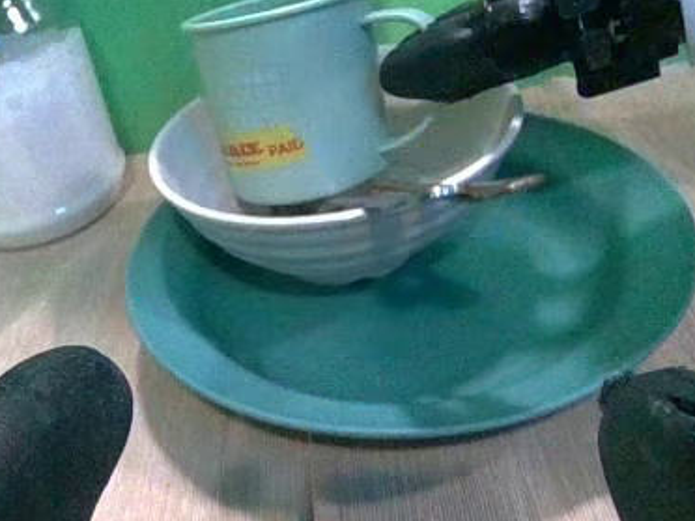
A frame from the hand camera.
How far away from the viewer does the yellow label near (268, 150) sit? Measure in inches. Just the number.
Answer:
12.9
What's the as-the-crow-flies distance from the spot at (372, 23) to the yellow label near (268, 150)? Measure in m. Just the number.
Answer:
0.066
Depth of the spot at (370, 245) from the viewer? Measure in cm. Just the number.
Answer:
29.4
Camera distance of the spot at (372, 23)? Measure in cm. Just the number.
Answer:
31.9
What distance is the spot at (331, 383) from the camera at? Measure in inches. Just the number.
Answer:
11.6
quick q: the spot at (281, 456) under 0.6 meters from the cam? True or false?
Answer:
True.
